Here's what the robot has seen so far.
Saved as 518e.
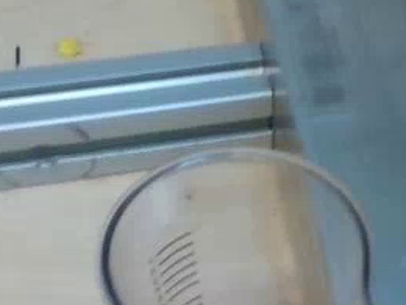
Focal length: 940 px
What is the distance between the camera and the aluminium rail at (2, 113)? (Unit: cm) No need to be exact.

33 centimeters

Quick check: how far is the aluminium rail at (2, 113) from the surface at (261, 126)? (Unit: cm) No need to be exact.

9 centimeters

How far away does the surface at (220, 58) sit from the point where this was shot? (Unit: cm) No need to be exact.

34 centimeters

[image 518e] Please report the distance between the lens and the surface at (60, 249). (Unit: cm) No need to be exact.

32 centimeters

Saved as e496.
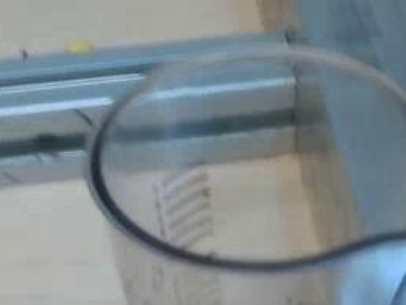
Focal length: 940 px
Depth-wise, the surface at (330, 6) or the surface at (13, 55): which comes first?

The surface at (330, 6)

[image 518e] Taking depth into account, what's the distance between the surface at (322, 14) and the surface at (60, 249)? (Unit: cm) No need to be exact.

12 centimeters

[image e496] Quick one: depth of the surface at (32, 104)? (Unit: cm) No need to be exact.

30 centimeters

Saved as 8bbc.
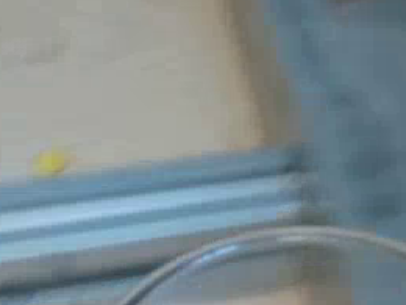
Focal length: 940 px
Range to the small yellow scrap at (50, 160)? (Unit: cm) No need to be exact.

32 centimeters

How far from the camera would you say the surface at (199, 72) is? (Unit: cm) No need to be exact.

36 centimeters

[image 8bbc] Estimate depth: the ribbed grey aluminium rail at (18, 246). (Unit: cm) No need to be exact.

25 centimeters

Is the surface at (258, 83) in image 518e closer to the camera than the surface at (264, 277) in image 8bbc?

No

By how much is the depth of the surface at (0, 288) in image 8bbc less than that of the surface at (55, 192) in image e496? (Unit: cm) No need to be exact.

5 centimeters

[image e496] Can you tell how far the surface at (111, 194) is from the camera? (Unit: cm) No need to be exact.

15 centimeters

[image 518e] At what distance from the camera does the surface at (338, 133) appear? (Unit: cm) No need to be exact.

28 centimeters

